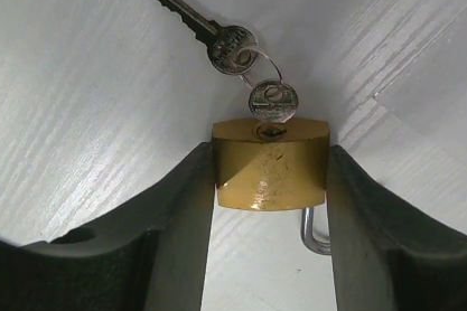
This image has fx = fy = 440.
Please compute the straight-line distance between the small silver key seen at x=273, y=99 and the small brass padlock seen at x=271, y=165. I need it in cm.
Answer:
2.0 centimetres
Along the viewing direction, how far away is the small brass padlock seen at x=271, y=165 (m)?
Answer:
0.129 metres
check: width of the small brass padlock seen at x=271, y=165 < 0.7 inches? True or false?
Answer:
False
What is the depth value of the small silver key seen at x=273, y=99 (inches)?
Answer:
5.2 inches
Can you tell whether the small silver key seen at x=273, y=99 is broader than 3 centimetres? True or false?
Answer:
False
